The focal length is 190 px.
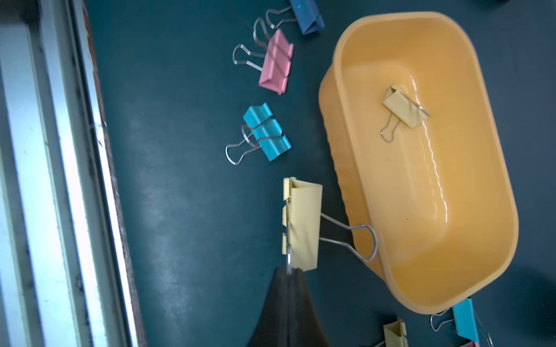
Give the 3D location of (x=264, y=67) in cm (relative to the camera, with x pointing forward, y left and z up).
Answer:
(20.4, 1.9, 10.0)

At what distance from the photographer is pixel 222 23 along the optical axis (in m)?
0.206

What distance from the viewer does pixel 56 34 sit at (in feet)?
0.540

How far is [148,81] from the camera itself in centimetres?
18.4

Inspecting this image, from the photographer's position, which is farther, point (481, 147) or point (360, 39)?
point (481, 147)

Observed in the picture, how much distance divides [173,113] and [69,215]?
0.373 feet

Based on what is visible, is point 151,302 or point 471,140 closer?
point 151,302

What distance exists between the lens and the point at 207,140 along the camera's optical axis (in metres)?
0.193

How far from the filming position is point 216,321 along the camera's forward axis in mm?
182

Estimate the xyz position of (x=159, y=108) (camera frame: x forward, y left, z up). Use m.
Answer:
(0.185, 0.117, 0.054)

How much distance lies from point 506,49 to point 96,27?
0.566 meters

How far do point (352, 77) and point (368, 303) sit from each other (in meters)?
0.245

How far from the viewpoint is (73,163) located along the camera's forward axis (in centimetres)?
16.3

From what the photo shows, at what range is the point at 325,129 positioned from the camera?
226 mm

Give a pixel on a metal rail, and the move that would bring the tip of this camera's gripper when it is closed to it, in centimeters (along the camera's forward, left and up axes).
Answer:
[60, 180], offset (6.4, 18.3, 4.2)

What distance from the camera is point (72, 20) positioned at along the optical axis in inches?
6.81

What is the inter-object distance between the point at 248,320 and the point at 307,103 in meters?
0.219
